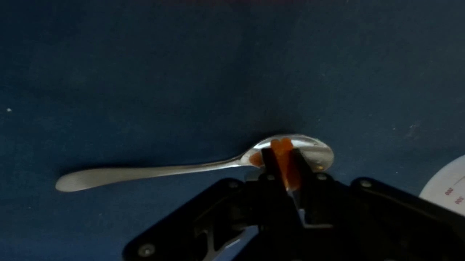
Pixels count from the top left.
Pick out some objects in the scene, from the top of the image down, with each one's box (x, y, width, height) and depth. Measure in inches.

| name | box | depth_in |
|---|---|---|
| silver metal spoon | [56, 134, 278, 58] | 7.2 |
| white round plate | [419, 156, 46, 60] | 8.2 |

